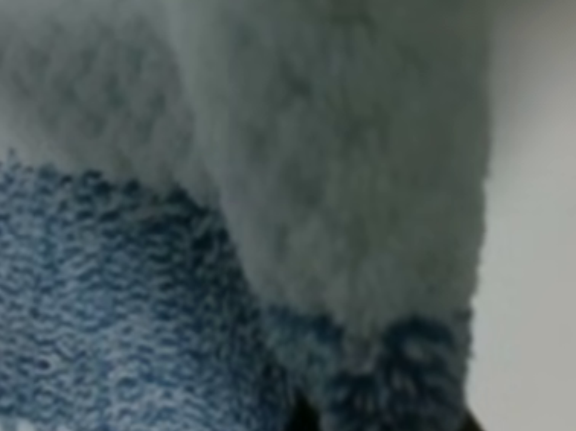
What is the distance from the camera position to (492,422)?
0.210 m

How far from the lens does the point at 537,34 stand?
0.181m

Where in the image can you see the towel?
(326, 150)

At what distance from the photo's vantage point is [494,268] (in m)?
0.197

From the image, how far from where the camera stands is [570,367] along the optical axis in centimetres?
20.7

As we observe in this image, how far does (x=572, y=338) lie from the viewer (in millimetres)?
204

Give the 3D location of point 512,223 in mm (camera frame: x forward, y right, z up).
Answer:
(194, 47, -2)

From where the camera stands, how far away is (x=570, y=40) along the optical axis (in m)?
0.182

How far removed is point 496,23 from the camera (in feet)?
0.589

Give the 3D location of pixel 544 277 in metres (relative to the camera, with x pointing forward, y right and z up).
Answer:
(0.199, 0.056, -0.014)

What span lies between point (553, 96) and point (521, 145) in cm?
1.2

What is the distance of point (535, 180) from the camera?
0.628 ft
